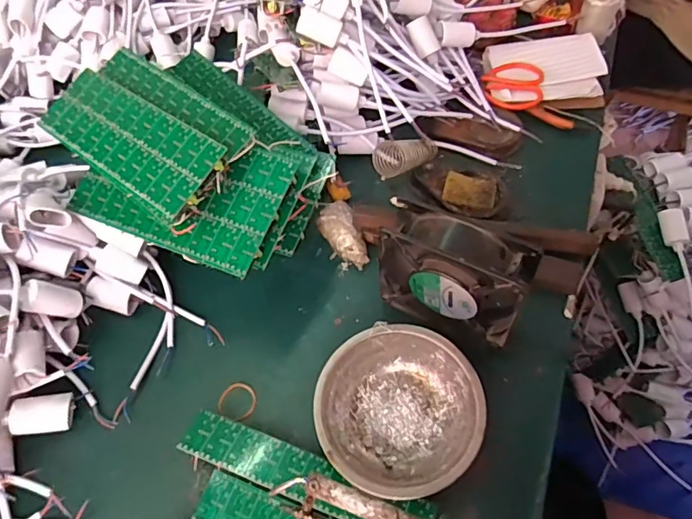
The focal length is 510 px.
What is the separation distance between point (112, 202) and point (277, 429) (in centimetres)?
25.2

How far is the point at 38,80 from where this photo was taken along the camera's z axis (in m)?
0.646

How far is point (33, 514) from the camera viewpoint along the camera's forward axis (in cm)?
40.4

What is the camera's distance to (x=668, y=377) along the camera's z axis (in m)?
0.778

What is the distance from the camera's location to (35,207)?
44.0cm

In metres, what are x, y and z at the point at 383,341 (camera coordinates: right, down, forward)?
(0.032, 0.070, 0.437)

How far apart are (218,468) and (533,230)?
0.359 m

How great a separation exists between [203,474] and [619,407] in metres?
0.675

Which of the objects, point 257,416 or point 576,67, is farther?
point 576,67

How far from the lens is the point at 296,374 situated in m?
0.461

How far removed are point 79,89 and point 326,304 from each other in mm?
317

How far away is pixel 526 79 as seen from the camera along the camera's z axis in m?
0.628

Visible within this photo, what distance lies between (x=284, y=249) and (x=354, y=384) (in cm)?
13.3

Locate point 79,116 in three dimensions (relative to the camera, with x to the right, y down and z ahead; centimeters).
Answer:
(-24.9, -13.4, 46.7)

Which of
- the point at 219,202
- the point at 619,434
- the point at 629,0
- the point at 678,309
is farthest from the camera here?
the point at 629,0

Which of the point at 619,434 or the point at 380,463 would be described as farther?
the point at 619,434

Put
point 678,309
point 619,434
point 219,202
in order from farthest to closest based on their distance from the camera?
1. point 619,434
2. point 678,309
3. point 219,202

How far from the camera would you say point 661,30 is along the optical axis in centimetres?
91.8

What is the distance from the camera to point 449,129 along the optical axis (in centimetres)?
58.9

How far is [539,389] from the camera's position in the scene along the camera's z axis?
17.14 inches

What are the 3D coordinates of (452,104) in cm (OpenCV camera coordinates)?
(13.2, -19.1, 61.5)

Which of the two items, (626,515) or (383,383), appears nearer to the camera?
(383,383)

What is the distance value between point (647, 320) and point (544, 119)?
0.359 m
